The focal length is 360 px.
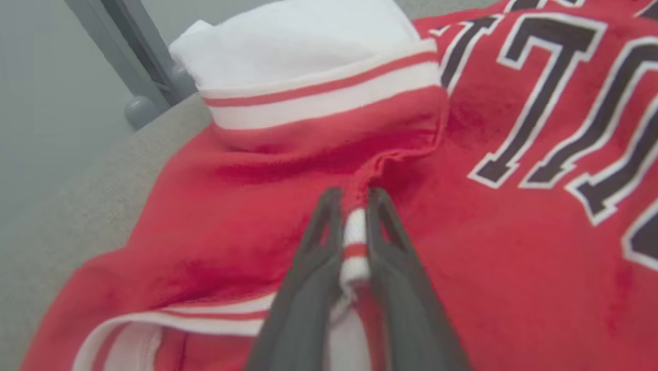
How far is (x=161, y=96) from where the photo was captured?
48.6cm

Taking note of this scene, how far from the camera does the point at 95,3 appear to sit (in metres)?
0.39

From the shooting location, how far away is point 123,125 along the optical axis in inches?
18.41

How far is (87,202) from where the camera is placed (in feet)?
0.58

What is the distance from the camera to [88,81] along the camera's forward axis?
0.42 meters

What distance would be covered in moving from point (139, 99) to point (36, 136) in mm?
116

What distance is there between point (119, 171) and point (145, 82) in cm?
32.8

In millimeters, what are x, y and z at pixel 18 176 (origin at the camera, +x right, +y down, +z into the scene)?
(-332, -10, 402)

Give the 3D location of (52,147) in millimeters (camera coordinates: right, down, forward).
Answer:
(-307, -43, 415)

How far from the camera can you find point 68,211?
176 mm

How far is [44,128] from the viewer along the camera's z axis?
15.81 inches

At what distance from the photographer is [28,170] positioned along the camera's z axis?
16.03 inches

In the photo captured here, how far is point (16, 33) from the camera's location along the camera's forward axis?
0.35 m

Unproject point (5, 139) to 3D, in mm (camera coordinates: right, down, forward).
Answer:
(-328, -47, 379)
